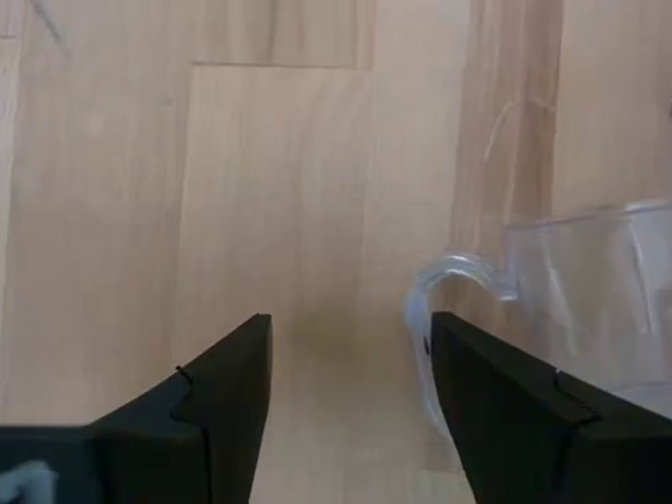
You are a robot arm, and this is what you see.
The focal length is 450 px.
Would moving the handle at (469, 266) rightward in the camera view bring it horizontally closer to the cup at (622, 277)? yes
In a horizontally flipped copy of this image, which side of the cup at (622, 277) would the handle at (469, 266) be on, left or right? right
